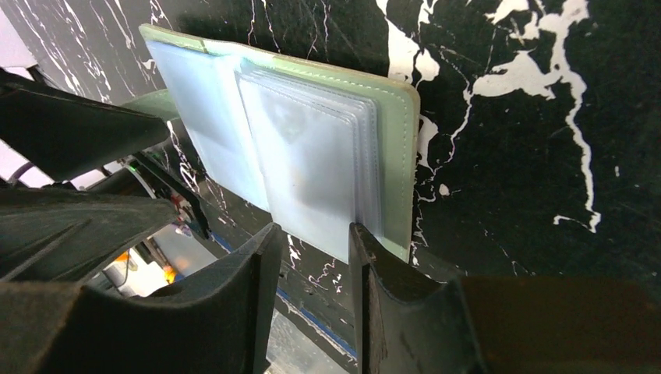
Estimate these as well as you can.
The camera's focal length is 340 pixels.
Prompt: between the point at (209, 62) and the point at (368, 316) which is further from camera
Reply in plain English.
Response: The point at (209, 62) is further away.

Prompt: Is the point at (379, 92) set back farther from the camera than the point at (574, 37)?
Response: yes

Prompt: From the camera, how far is the point at (472, 221)? Reply in plain English.
Response: Close to 118 millimeters.

Prompt: How far is the point at (574, 37) away from the point at (379, 92)? Reply in plain English.
Response: They're about 49 millimeters apart.

Prompt: Depth-wise, the point at (375, 128) or the point at (216, 139): which comes first? Reply in plain English.
Response: The point at (375, 128) is closer to the camera.

